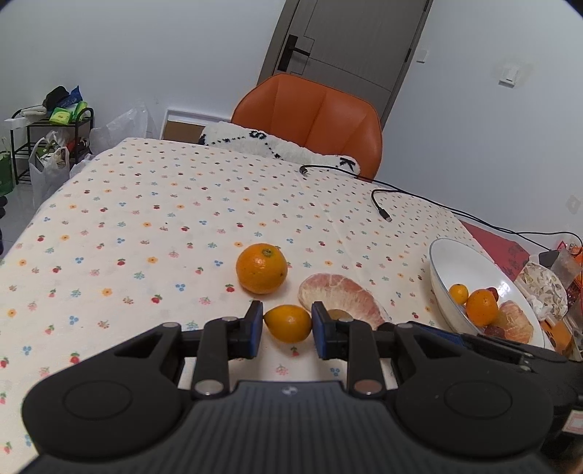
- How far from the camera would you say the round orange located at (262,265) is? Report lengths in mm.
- approx. 189 mm
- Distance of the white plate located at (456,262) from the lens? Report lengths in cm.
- approx. 32 cm
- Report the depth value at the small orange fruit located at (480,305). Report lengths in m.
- approx. 0.23 m
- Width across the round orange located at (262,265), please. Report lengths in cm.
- approx. 4 cm
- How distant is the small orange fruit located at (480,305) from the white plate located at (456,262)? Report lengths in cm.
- approx. 10 cm
